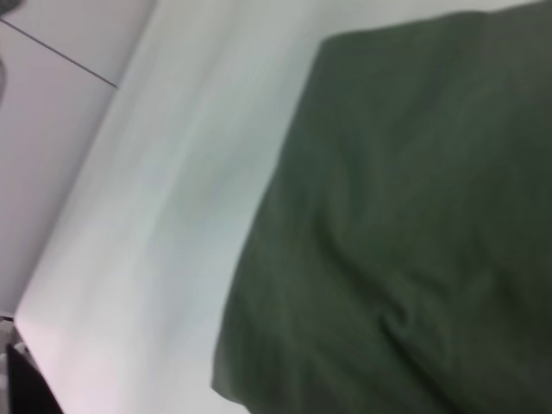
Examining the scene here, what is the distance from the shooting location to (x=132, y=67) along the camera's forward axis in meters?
0.857

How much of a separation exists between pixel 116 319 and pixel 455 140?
1.282ft

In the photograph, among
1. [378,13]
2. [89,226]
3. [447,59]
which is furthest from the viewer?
[89,226]

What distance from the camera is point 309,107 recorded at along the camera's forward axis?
1.296 feet

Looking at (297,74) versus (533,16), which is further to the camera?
(297,74)

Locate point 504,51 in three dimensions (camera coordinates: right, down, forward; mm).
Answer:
(120, -85, 283)

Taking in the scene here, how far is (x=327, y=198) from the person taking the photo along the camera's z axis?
338 mm

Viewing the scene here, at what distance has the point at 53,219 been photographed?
83.9 centimetres

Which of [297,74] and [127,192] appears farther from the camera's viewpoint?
[127,192]

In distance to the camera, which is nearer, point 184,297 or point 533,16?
point 533,16

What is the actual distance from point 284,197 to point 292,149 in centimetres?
4.1

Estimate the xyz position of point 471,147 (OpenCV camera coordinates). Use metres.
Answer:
(0.098, -0.032, 0.272)

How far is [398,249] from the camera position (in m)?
0.282

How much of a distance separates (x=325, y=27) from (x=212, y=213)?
0.621ft

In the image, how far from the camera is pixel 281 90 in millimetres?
465

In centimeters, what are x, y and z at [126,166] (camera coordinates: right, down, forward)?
(-20.5, -5.7, 69.6)

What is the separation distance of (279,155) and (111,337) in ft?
0.861

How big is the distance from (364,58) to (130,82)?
0.562 meters

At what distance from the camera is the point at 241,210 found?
0.438 metres

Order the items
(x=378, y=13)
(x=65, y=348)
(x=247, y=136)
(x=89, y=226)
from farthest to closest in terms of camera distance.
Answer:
(x=89, y=226) → (x=65, y=348) → (x=247, y=136) → (x=378, y=13)

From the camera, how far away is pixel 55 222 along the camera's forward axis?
2.762 feet

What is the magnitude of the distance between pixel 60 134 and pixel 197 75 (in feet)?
1.054

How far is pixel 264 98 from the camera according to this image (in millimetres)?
482
